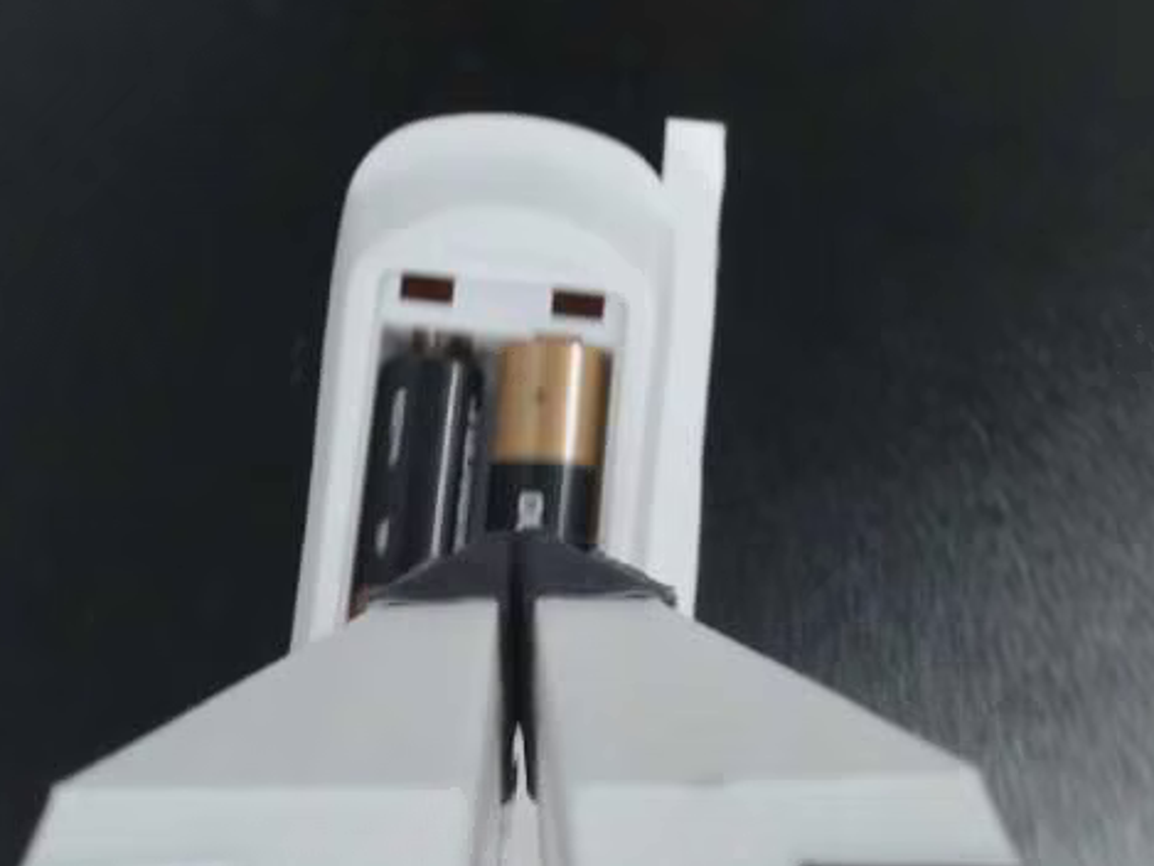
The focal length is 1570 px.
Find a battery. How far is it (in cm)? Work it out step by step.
Location: (429, 382)
Edge pixels: (367, 469), (467, 482)
Span in the image = √((467 - 367)² + (482 - 469)²) = 101 px
True span ≈ 1.4 cm
Distance from the camera = focal length · true span / span in the image = 1570 · 1.4 / 101 = 21.8 cm
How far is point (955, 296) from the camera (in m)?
0.232
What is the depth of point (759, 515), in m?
0.226
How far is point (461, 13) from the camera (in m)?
0.237
